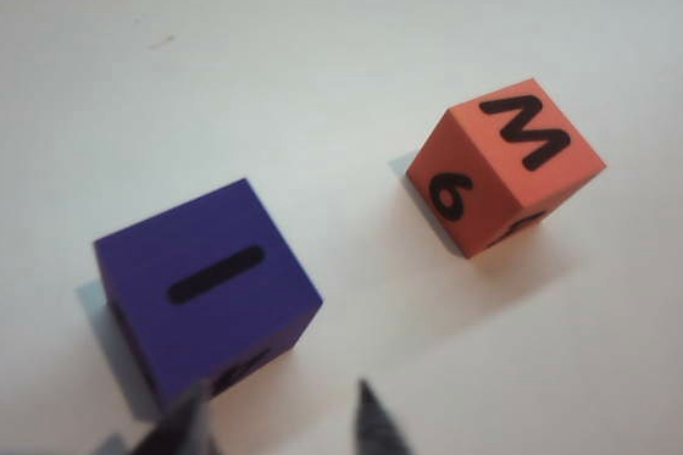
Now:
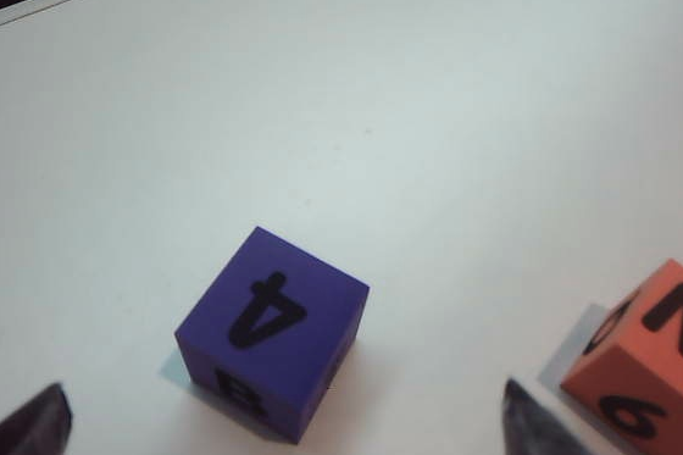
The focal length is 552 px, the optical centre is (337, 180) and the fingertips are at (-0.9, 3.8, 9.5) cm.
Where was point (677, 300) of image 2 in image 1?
[518, 103]
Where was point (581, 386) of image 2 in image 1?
[419, 170]
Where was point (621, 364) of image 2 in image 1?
[448, 133]
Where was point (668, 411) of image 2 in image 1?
[474, 181]
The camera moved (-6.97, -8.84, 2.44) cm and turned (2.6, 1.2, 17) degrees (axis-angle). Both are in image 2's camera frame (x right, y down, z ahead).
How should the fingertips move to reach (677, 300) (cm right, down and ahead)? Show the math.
Same point in image 1: (518, 103)
Lens distortion: small
Corrected for the turn = (518, 103) rotated by (-2.6, -1.2, -17) degrees = (478, 81)
Shift in y = 81 − 300 = -219 px
Pixels from centre = 81 − 180 = -99 px
Depth = (focal length × move down − pixels from centre × move ahead) / shift = (552 × (-8.84) − (-99) × 2.44) / (-219) = (-4879.68 − (-241.56)) / (-219) = -4638.12 / (-219) = 21.2 cm
Right of the camera = (x − centre x) × depth / focal length = (677 − 337) × 21.2 / 552 = 13.1 cm
Down from the camera = (y − centre y) × depth / focal length = (300 − 180) × 21.2 / 552 = 4.6 cm
From the fingertips = (right, down, depth) − fingertips = (13.1, 4.6, 21.2) − (-0.9, 3.8, 9.5) = (14.0, 0.8, 11.7) cm
Between the fingers? no
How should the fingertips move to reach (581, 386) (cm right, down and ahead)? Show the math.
Same point in image 1: (419, 170)
Lens distortion: small
Corrected for the turn = (419, 170) rotated by (-2.6, -1.2, -17) degrees = (405, 173)
Shift in y = 173 − 386 = -213 px
Pixels from centre = 173 − 180 = -7 px
Depth = (focal length × move down − pixels from centre × move ahead) / shift = (552 × (-8.84) − (-7) × 2.44) / (-213) = (-4879.68 − (-17.08)) / (-213) = -4862.6 / (-213) = 22.8 cm
Right of the camera = (x − centre x) × depth / focal length = (581 − 337) × 22.8 / 552 = 10.1 cm
Down from the camera = (y − centre y) × depth / focal length = (386 − 180) × 22.8 / 552 = 8.5 cm
From the fingertips = (right, down, depth) − fingertips = (10.1, 8.5, 22.8) − (-0.9, 3.8, 9.5) = (11.0, 4.7, 13.3) cm
Between the fingers? no
